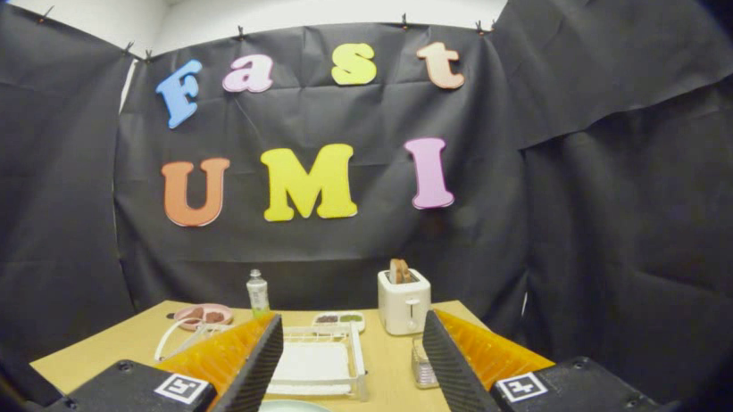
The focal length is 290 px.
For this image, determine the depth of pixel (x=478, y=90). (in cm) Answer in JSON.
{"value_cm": 108.5}
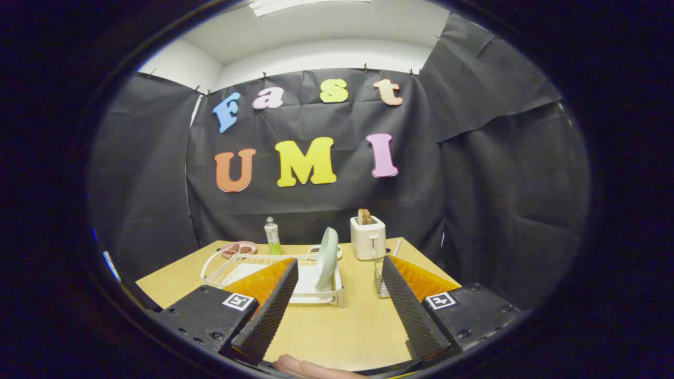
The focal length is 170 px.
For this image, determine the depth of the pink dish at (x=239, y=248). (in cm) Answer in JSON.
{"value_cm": 74.0}
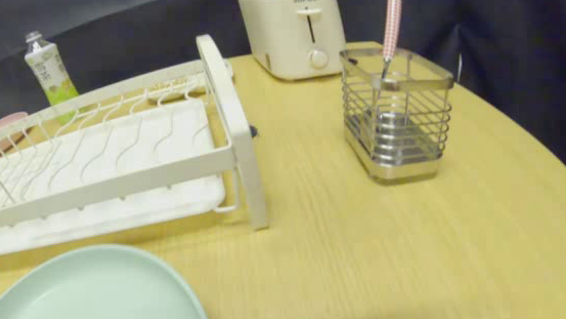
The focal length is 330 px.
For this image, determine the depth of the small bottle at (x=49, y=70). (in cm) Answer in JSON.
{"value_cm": 45.0}
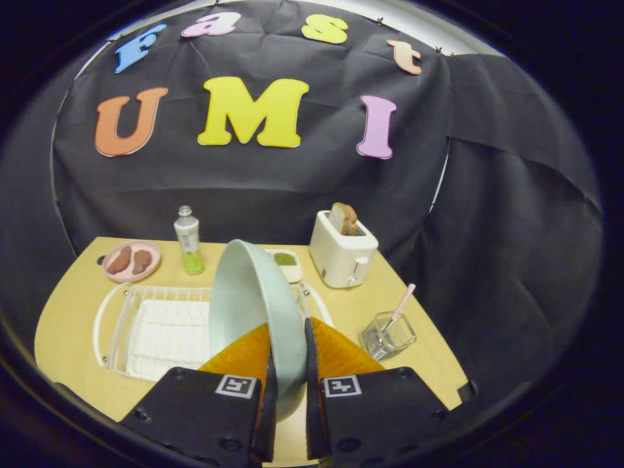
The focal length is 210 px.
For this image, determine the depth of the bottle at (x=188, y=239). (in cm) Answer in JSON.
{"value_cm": 47.9}
